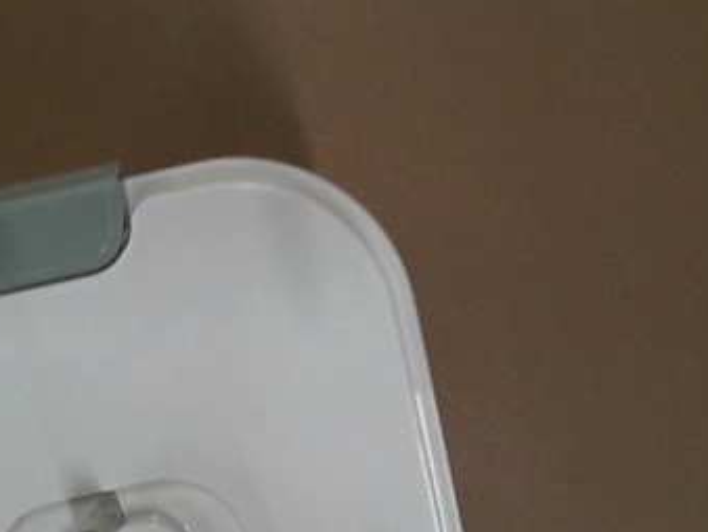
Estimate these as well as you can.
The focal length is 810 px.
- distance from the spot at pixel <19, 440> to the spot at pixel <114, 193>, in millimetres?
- About 91 mm apart.
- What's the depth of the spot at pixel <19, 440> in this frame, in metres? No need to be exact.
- It's 0.27 m away.
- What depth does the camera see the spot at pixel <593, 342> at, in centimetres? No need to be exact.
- Approximately 44 cm.
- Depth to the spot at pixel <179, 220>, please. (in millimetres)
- The camera is 264 mm from the spot at pixel <179, 220>.
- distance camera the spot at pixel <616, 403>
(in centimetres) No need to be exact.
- Roughly 44 cm from the viewpoint.
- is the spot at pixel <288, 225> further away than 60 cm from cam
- no
